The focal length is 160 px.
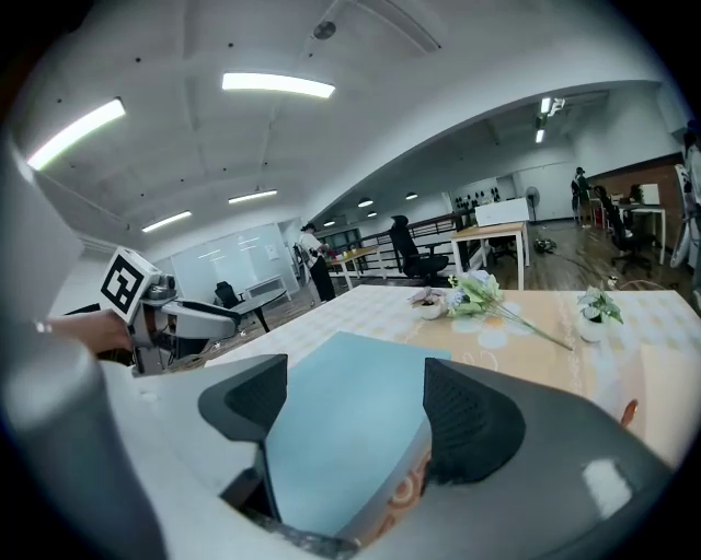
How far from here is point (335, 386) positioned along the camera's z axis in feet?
0.674

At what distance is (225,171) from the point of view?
304.9 centimetres

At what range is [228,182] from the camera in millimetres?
3342

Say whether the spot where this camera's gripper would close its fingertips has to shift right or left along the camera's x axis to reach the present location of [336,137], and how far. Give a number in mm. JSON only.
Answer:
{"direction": "left", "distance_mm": 369}

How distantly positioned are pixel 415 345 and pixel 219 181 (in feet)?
16.713

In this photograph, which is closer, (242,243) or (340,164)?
(340,164)

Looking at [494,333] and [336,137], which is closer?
[494,333]

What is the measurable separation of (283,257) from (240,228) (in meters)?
1.607

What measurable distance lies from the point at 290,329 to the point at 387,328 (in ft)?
1.227

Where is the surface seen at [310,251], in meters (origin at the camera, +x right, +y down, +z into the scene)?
(-0.724, -0.445, 2.682)

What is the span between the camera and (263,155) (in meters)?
3.151

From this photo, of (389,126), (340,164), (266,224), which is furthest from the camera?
(266,224)

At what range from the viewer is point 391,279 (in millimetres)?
3355

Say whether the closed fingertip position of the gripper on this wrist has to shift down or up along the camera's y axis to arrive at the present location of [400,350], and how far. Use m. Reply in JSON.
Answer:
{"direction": "down", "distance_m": 0.061}

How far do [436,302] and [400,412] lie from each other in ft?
0.940

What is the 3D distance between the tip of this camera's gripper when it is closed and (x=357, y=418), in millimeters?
110

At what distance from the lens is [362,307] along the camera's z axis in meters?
0.600

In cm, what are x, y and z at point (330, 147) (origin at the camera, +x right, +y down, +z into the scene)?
(-55.4, -303.6, 323.9)

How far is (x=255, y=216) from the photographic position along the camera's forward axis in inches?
177.12

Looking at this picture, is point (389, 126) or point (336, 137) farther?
point (336, 137)

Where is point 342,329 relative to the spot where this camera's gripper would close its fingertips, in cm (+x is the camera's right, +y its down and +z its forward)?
(-2.9, 10.4, 37.7)

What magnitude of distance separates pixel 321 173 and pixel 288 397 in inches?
188.58

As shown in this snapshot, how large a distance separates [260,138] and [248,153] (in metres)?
0.557

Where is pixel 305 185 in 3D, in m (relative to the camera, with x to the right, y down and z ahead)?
(-1.568, -2.957, 4.782)

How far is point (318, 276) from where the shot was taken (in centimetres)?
278.3

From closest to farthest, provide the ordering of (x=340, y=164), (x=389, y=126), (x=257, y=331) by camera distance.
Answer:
1. (x=389, y=126)
2. (x=257, y=331)
3. (x=340, y=164)

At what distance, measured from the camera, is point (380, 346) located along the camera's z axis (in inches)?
10.54
